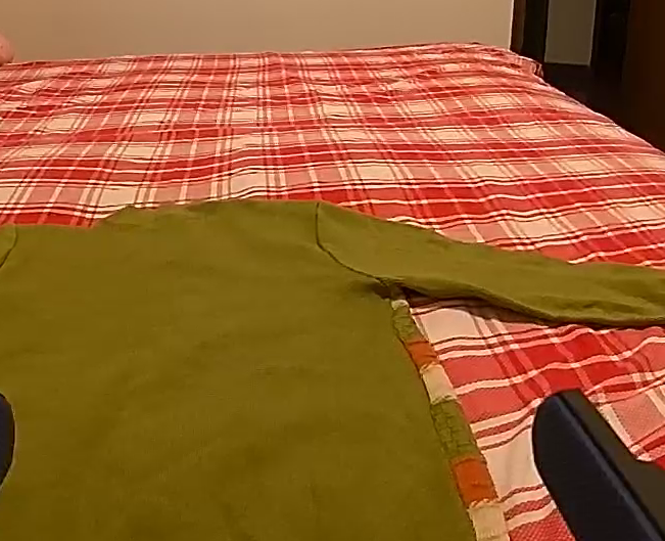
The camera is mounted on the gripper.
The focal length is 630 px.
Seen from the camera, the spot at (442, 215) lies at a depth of 71.3 centimeters.
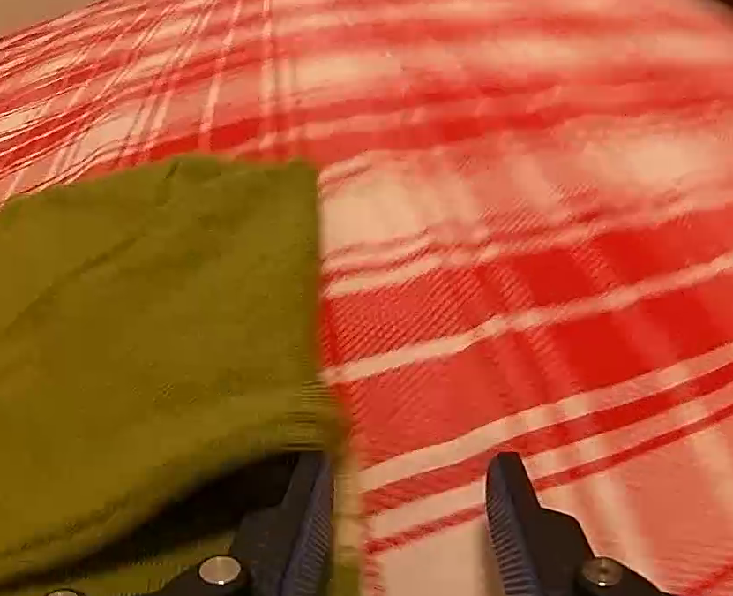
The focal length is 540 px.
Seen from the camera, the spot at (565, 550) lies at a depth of 8.2 centimeters.
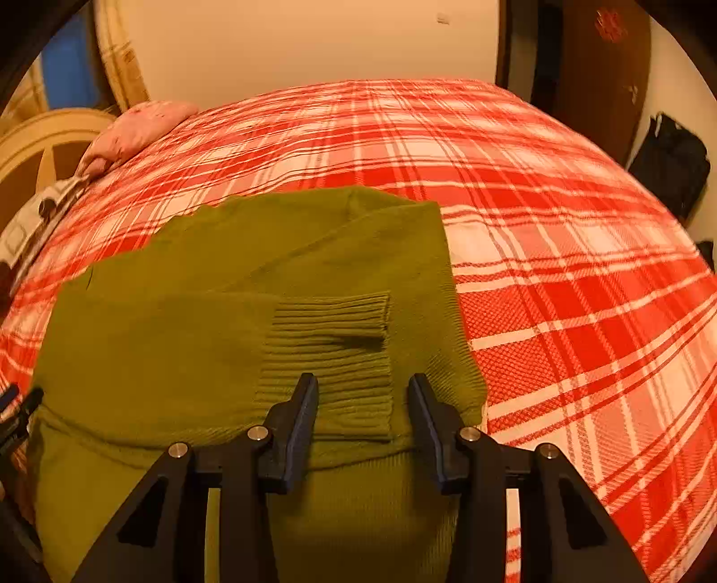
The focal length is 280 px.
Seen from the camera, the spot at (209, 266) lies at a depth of 19.2 centimeters.
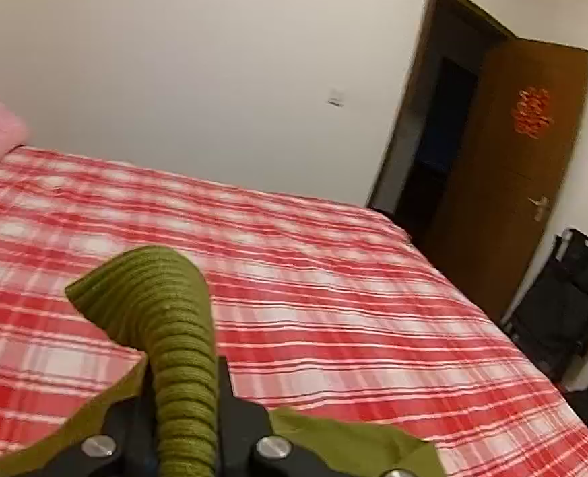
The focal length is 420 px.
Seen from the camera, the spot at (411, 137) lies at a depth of 433.6 centimeters.
